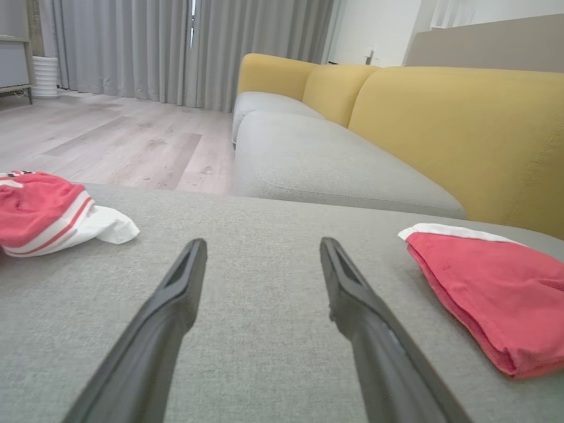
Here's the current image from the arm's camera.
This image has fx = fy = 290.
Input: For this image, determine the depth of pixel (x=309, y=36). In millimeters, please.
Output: 3375 mm
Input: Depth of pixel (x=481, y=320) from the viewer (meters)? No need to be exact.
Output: 0.23 m
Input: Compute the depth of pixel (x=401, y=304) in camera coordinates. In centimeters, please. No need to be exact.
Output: 27 cm
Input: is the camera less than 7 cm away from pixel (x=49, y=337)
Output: nope
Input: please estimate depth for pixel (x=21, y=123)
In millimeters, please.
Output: 1763 mm
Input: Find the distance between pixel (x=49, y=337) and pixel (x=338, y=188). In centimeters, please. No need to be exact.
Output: 59 cm
